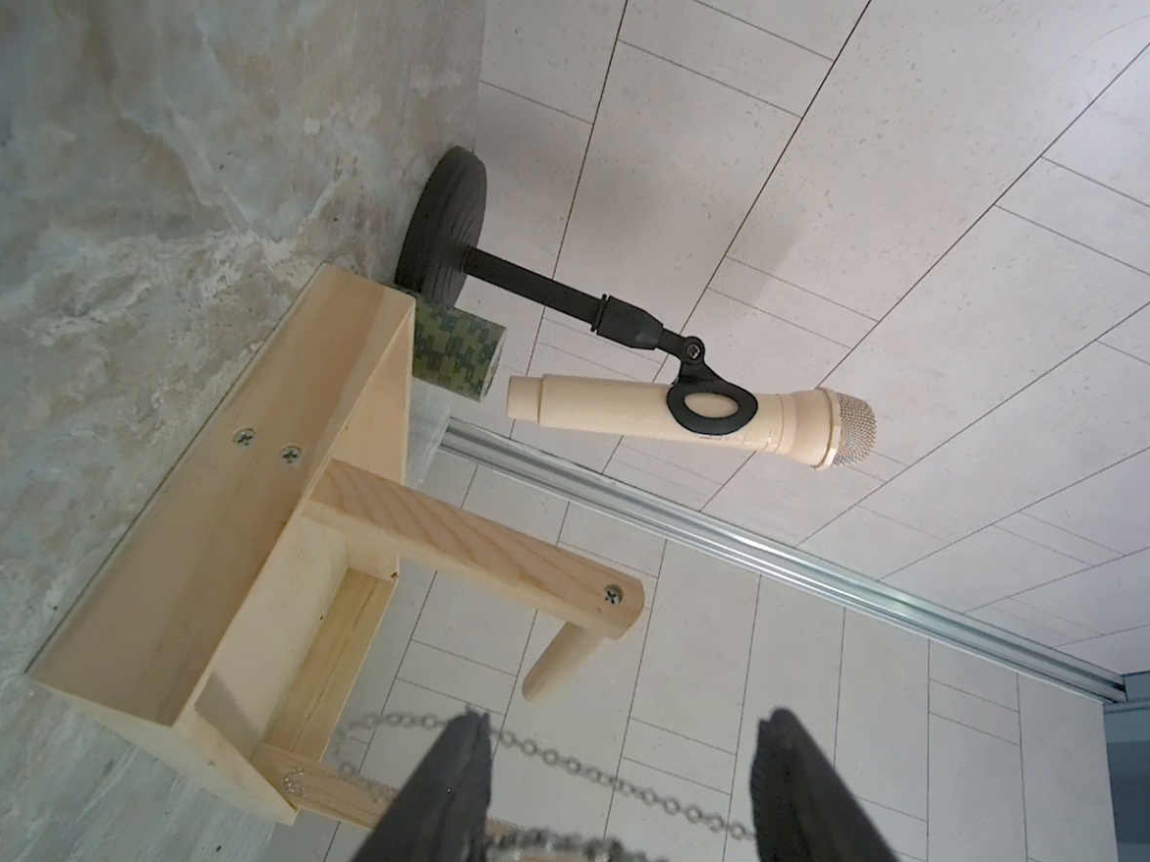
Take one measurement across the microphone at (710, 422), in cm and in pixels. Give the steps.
True size ≈ 22.5 cm
Edge pixels: (507, 413), (875, 431)
Size in the image = √((875 - 507)² + (431 - 413)²) = 368 px
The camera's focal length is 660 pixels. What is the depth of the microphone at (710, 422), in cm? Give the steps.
Depth = focal length × true size / size in the image = 660 × 22.5 / 368 = 40.4 cm
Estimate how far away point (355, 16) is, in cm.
20.8
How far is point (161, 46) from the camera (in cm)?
13.5
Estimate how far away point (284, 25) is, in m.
0.172
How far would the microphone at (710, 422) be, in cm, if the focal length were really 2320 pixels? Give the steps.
Depth = focal length × true size / size in the image = 2320 × 22.5 / 368 = 141.8 cm
